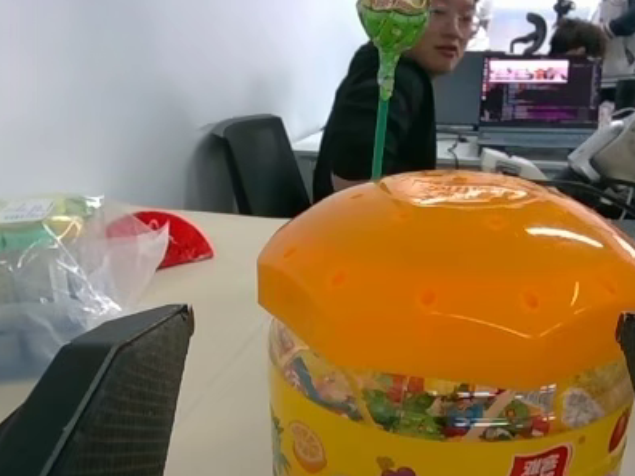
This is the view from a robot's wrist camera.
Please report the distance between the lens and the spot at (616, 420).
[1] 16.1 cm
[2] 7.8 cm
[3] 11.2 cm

[1] 16.1 cm

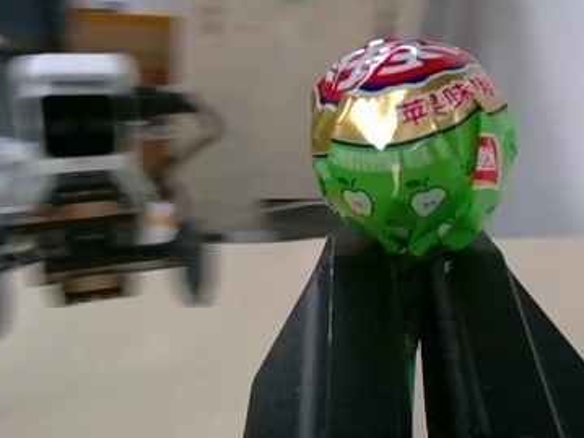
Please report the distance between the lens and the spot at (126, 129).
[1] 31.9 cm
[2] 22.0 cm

[1] 31.9 cm

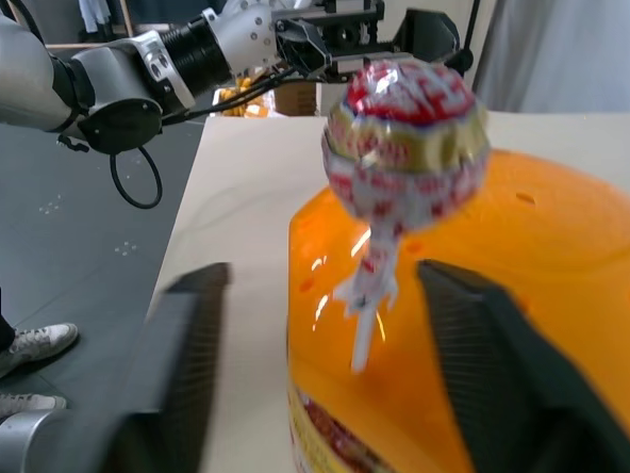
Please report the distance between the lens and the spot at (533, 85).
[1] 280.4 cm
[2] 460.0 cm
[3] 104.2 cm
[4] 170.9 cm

[3] 104.2 cm

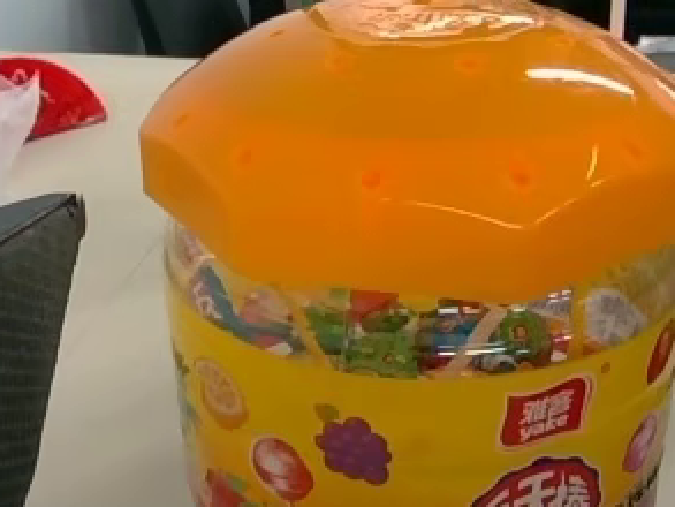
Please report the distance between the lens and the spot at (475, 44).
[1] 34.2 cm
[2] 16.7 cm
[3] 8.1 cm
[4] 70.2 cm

[2] 16.7 cm

